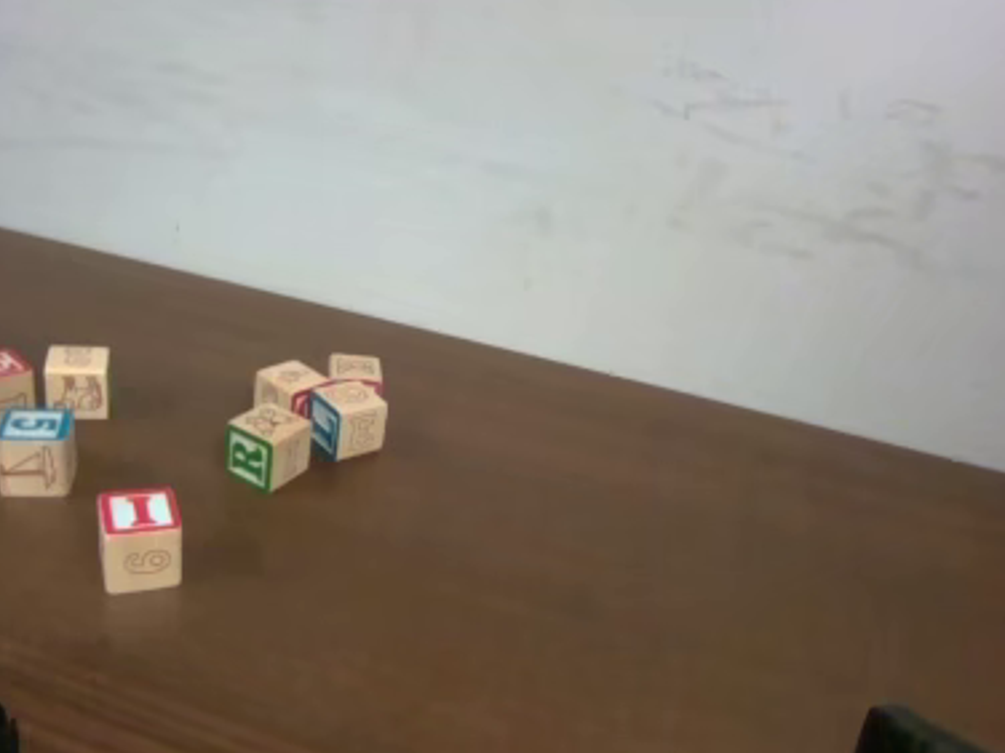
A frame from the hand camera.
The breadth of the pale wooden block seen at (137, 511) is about 30 millimeters.
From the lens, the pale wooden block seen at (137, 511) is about 349 millimeters away.
